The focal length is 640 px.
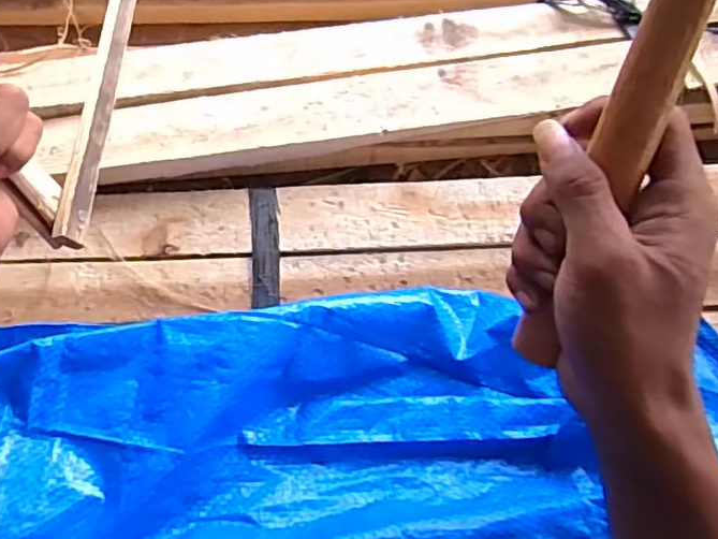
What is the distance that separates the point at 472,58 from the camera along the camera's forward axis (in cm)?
50.7

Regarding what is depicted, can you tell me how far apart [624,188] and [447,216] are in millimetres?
226

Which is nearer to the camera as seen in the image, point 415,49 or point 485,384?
point 485,384

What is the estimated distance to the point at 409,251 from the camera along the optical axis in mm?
500

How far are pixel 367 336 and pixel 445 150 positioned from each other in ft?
0.649

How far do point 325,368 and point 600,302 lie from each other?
21.0 centimetres

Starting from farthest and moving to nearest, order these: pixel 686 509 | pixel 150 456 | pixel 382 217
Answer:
1. pixel 382 217
2. pixel 150 456
3. pixel 686 509

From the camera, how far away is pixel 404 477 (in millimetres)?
422

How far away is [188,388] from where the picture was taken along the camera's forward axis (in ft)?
1.313

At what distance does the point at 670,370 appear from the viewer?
0.280m

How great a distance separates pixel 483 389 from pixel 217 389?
6.82 inches

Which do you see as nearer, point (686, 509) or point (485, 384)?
point (686, 509)

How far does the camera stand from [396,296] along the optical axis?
1.472 ft

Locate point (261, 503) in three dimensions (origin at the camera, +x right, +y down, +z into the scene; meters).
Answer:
(-0.062, 0.138, 0.409)

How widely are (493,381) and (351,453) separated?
0.104 metres

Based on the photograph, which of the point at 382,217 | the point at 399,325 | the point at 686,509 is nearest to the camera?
the point at 686,509

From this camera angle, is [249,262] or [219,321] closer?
[219,321]

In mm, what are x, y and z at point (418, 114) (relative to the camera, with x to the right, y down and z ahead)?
(43, -119, 488)

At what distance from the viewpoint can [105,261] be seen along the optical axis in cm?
47.5

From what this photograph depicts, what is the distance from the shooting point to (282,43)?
0.508 metres

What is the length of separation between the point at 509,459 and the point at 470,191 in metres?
0.192

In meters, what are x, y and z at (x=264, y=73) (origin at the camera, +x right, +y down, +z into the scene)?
(-0.076, -0.157, 0.492)

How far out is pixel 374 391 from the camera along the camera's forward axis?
0.454 metres
